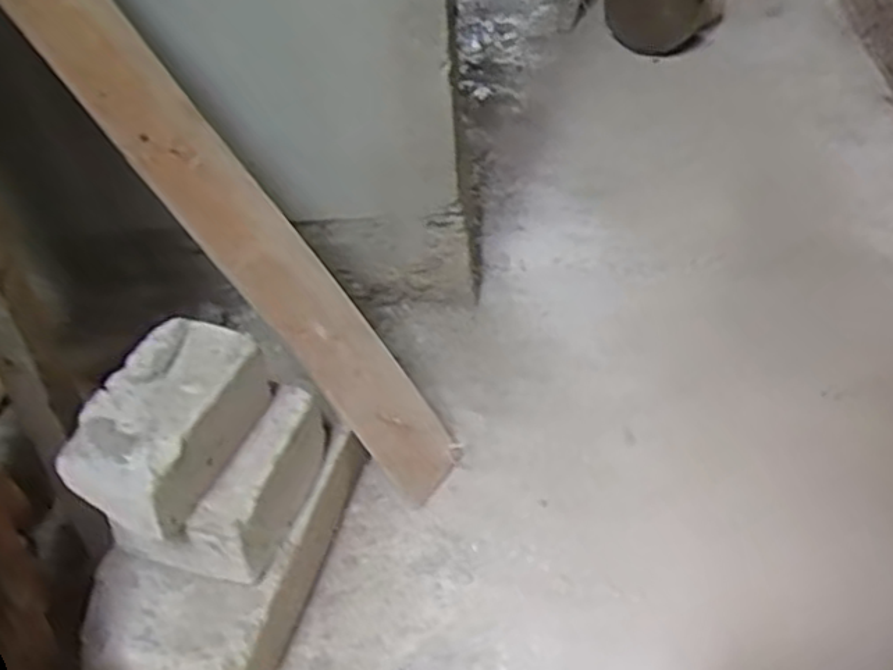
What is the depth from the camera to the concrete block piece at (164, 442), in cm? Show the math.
Opposite edges: (242, 333), (111, 520)
Real span across the line of sight ≈ 22.6 cm
Span in the image = sqrt((242 - 111)^2 + (520 - 333)^2) = 228 px
Focal length ≈ 900 px
Depth = focal length * real span / span in the image = 900 * 22.6 / 228 = 89.2 cm
